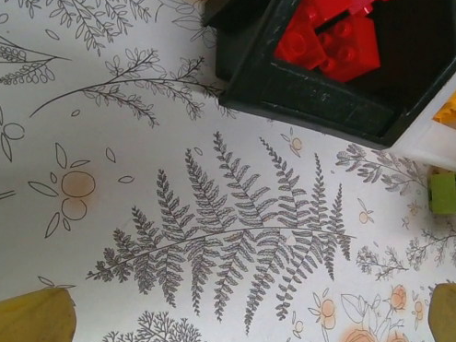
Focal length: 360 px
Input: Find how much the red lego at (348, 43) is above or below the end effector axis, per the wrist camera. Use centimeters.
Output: 4.7 cm up
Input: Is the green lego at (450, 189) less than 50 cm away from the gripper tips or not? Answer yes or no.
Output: Yes
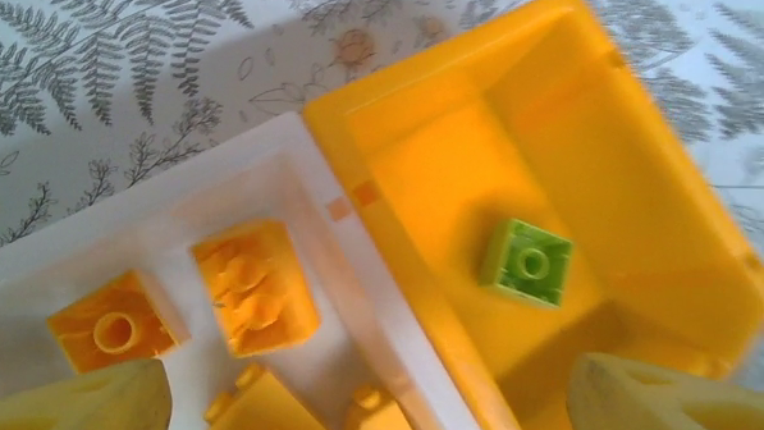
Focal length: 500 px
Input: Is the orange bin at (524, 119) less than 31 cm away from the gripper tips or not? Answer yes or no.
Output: Yes
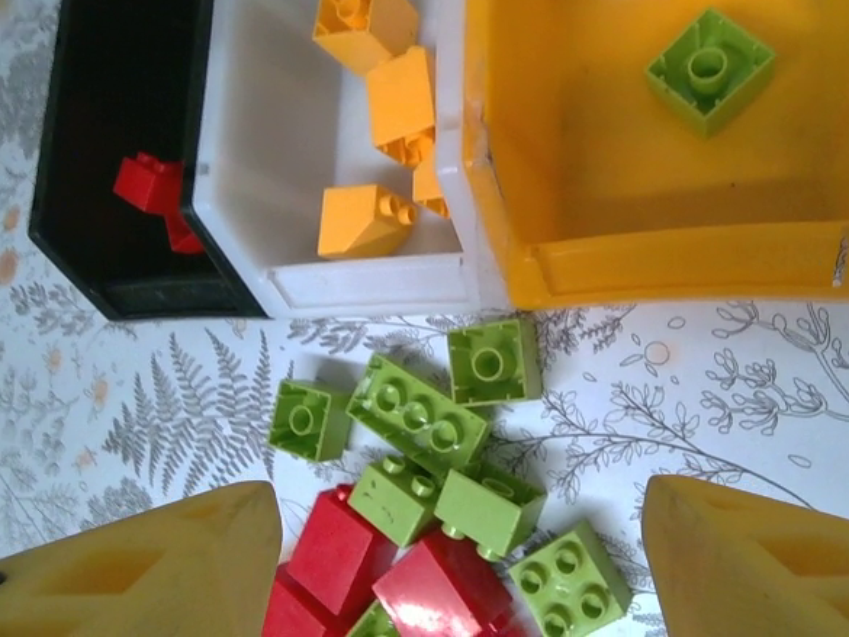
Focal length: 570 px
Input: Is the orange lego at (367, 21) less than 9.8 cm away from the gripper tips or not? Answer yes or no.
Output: No
